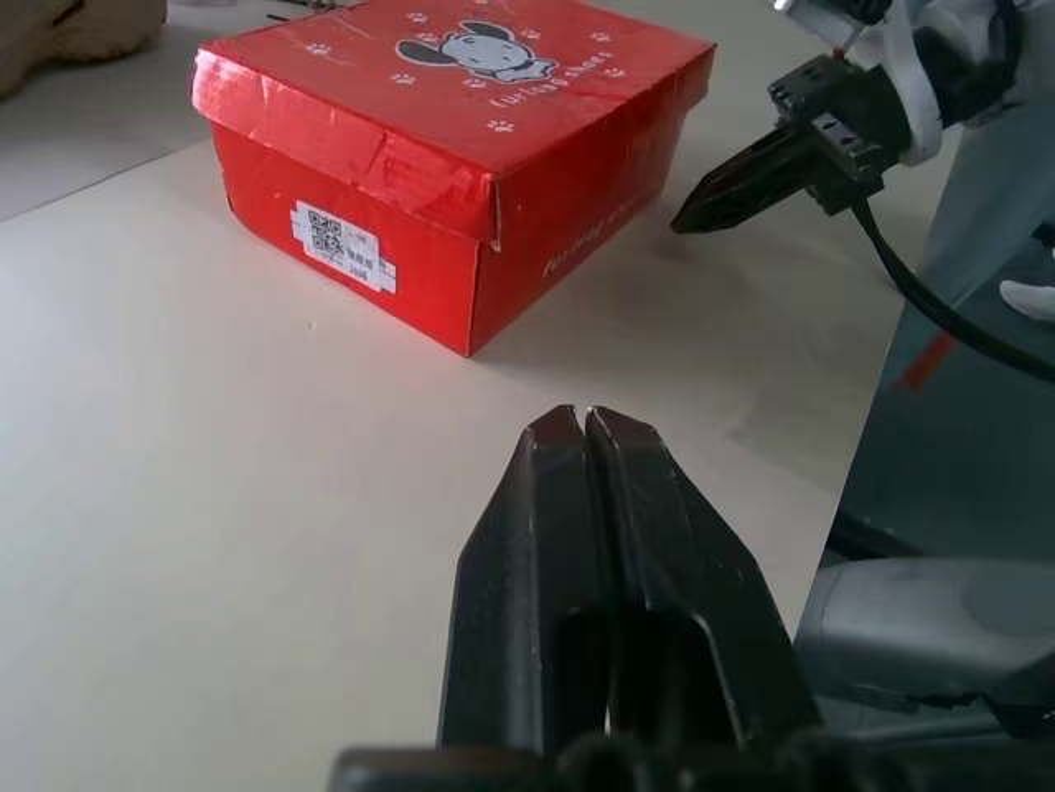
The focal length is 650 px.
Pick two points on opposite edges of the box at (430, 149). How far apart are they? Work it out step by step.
True size ≈ 21.2 cm
Edge pixels: (193, 74), (635, 214)
Apparent size = √((635 - 193)² + (214 - 74)²) = 464 px
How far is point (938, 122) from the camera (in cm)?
26.6
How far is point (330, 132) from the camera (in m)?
0.237
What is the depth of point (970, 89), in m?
0.266
